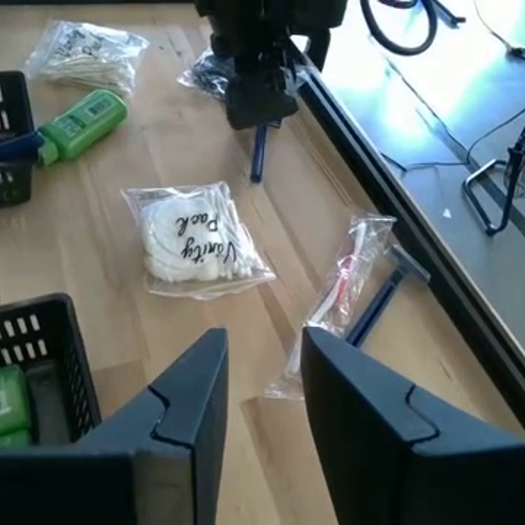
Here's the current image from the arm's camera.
**Question:** Comparing the gripper with the small green bottle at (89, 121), is the gripper the one farther to the right? Answer in JSON.
**Answer:** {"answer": true}

**Question:** If the gripper moves 8 inches forward, will its fingertips undershoot the small green bottle? Answer in JSON.
**Answer:** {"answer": true}

